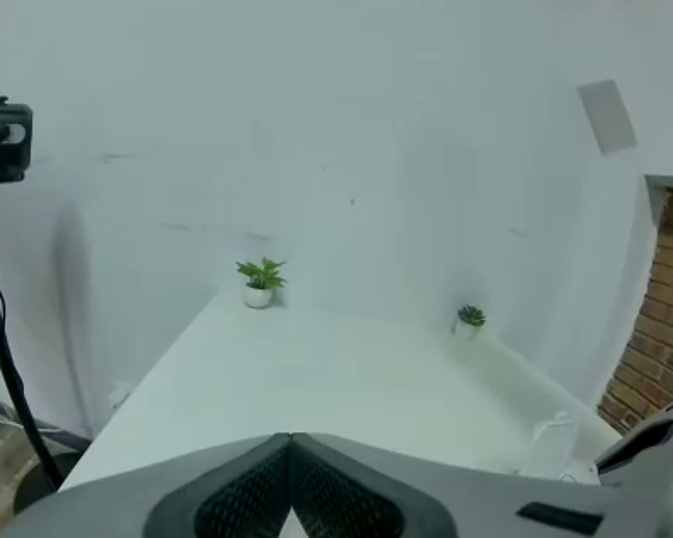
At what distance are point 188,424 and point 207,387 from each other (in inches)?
2.32

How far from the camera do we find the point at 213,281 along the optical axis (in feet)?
1.727

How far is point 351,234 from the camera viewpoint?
0.575m

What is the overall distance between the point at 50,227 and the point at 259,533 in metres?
0.793

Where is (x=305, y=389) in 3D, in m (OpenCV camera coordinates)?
(-0.032, 0.139, 0.276)

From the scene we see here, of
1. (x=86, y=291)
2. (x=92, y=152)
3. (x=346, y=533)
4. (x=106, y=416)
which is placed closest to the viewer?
(x=346, y=533)

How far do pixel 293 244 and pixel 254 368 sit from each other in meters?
0.318

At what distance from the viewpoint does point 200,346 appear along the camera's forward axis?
0.299m

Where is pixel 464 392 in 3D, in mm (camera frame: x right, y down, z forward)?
(205, 183, 363)

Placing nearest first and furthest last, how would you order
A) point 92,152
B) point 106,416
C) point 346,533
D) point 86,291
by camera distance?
point 346,533 < point 92,152 < point 86,291 < point 106,416

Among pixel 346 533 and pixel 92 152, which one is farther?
pixel 92 152

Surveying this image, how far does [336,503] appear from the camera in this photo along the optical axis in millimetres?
65

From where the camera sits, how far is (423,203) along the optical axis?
1.952ft

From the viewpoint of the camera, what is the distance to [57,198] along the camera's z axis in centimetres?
40.3

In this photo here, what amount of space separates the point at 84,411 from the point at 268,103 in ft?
3.371

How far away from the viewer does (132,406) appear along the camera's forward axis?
16.3cm

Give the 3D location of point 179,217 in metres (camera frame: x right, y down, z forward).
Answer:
(-0.329, -0.123, 0.488)

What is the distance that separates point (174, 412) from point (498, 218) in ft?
2.541

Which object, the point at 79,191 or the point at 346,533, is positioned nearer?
the point at 346,533

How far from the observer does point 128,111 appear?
422 millimetres

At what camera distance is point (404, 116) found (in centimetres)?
55.2

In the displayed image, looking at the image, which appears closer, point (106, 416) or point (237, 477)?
point (237, 477)

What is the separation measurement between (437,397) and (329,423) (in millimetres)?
180
